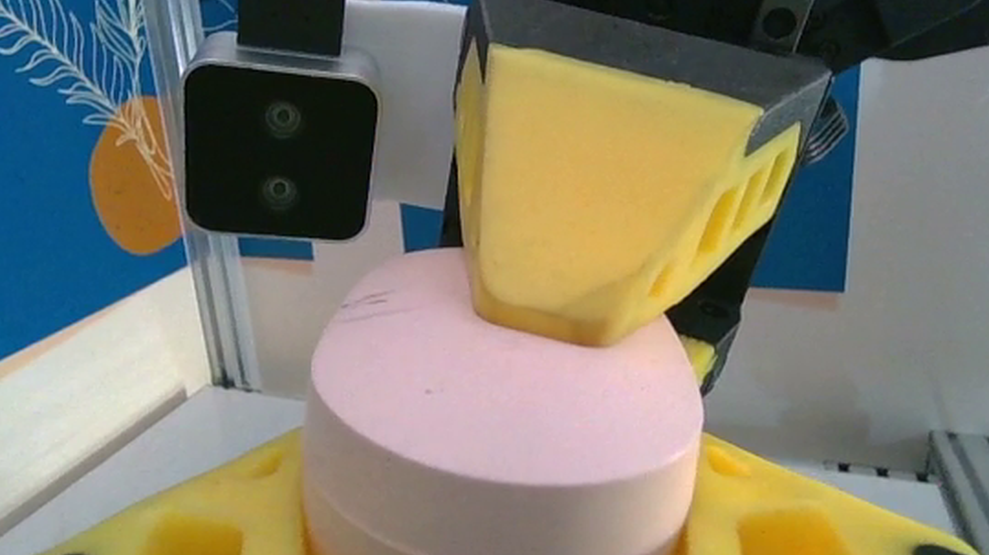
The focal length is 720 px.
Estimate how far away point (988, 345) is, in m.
0.594
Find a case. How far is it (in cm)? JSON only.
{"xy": [502, 457], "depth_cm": 5.7}
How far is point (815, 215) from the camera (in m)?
0.611
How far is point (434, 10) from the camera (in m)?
0.166
